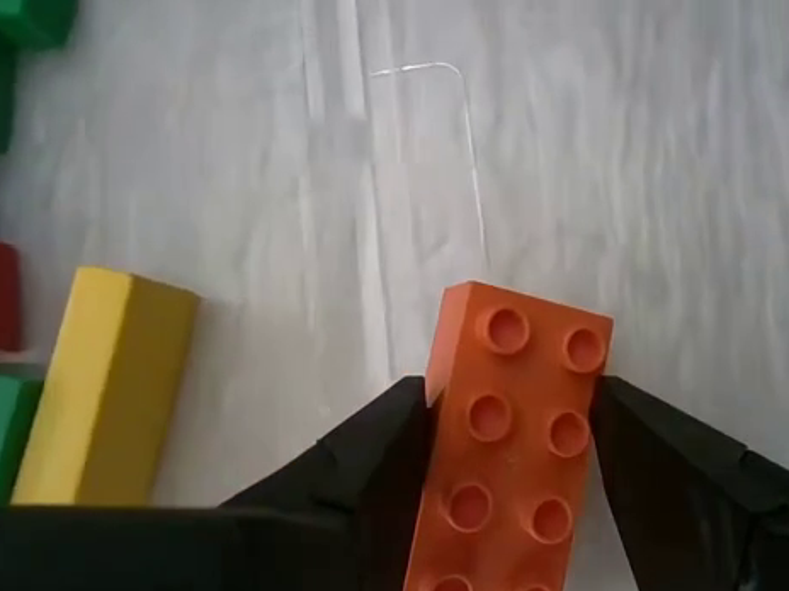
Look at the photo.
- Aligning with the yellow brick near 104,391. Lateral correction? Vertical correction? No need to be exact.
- left 8 cm, up 0 cm
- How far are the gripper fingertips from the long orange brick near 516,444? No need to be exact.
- 1 cm
